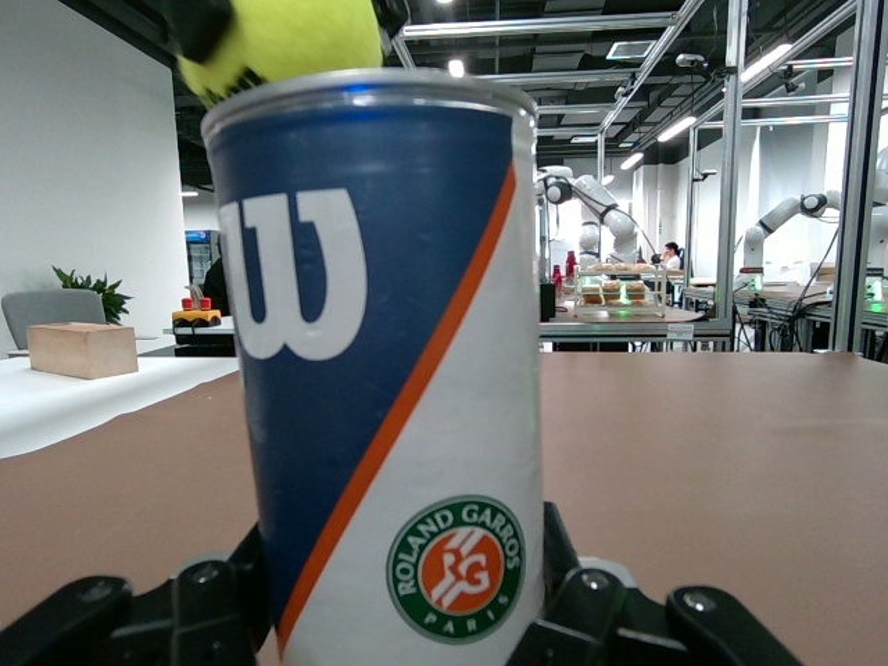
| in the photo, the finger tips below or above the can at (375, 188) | below |
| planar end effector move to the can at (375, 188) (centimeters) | 0 to the left and 9 up |
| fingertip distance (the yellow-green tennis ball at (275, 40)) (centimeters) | 14 |
